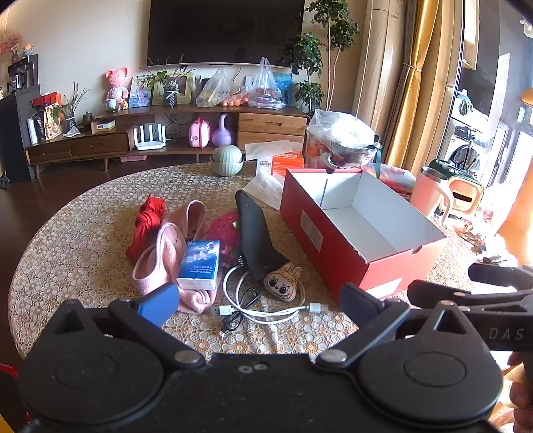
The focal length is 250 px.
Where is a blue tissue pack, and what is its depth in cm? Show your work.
Position in the image: (199, 269)
Edge pixels: (181, 263), (218, 265)
Apparent span = √((218 − 181)² + (265 − 263)²) = 37 px
True span ≈ 5.1 cm
Distance from the camera = focal length × true span / apparent span = 250 × 5.1 / 37 = 34.5 cm
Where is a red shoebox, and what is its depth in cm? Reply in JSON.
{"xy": [361, 235], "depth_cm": 50.0}
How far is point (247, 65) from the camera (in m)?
1.636
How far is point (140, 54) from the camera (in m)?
1.437
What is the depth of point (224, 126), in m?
1.664
